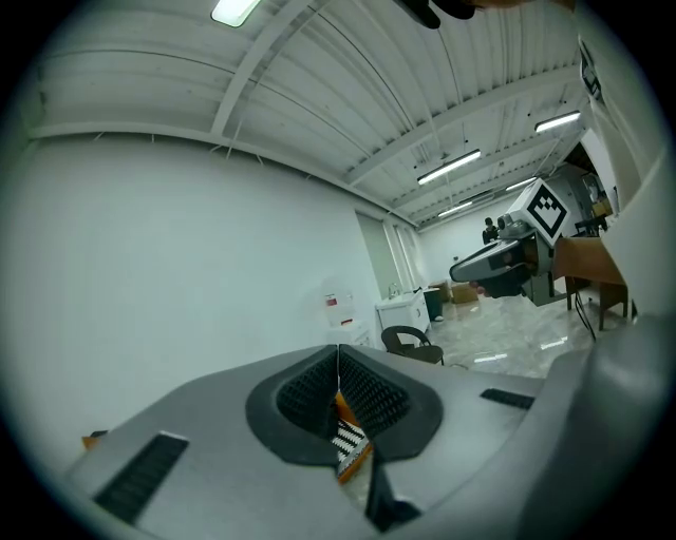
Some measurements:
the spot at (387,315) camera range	2.40 m.
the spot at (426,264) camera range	5.76 m.
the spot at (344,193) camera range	2.86 m.
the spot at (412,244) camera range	5.52 m.
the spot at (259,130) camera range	1.31 m.
